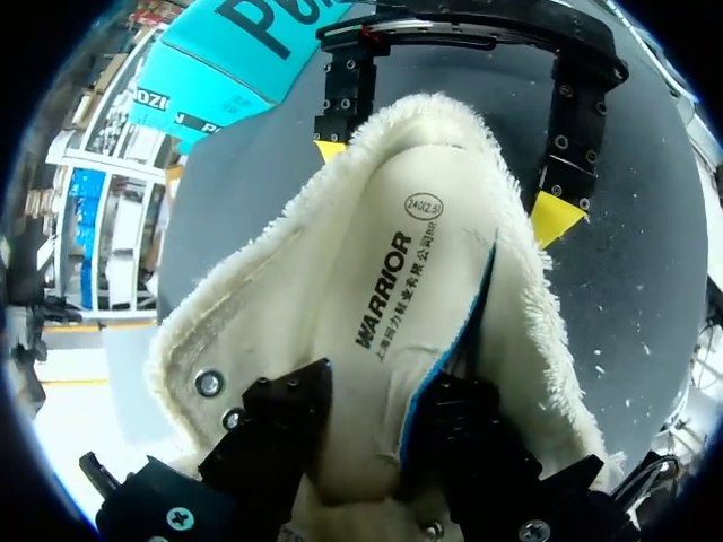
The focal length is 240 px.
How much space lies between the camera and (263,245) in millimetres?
67

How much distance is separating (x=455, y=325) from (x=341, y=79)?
116 mm

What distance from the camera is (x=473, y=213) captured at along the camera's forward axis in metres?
0.081

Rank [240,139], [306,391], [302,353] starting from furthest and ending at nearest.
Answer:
[240,139] > [302,353] > [306,391]

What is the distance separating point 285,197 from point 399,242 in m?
0.111

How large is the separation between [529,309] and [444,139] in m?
0.074

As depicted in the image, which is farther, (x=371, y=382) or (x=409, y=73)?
(x=409, y=73)

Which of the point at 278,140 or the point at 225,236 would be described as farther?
the point at 225,236

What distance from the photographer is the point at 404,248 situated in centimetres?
9.4

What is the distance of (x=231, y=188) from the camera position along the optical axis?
20.5 cm

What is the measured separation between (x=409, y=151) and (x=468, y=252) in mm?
50

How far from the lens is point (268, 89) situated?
161 mm

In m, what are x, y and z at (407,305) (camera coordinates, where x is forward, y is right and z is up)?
(0.092, 0.015, -0.011)

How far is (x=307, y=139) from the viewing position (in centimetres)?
15.8

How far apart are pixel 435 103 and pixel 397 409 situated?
0.389ft

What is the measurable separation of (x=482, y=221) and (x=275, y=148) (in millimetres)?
182

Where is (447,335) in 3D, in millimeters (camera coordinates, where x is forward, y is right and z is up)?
(82, 29, -21)

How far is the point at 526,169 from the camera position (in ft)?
0.302

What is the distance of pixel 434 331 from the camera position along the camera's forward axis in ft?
0.278

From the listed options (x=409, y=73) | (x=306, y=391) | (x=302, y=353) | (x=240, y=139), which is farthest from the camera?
(x=240, y=139)

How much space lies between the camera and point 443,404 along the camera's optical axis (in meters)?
0.069

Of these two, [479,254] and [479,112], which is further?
[479,112]

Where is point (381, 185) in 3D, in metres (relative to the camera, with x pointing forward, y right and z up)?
(0.098, 0.005, 0.040)
